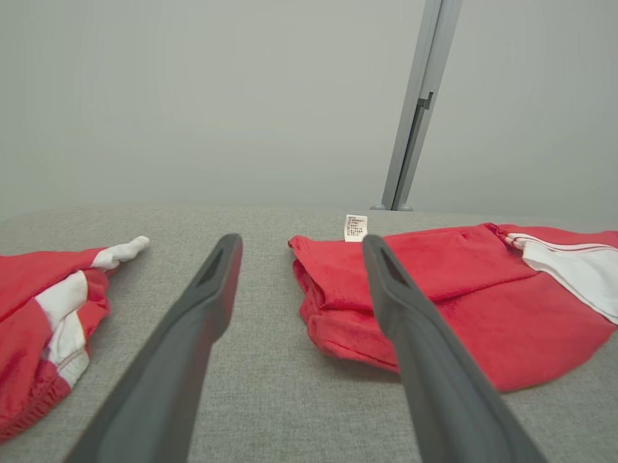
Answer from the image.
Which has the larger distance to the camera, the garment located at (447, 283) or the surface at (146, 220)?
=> surface at (146, 220)
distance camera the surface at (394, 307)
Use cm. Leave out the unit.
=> 7.9
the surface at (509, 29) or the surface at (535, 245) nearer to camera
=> surface at (535, 245)
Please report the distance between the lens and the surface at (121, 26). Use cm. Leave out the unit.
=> 54.5
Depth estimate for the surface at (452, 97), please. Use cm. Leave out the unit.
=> 64.3
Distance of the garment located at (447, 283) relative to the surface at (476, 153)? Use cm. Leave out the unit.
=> 55.5
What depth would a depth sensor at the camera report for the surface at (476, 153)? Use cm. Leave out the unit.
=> 70.7
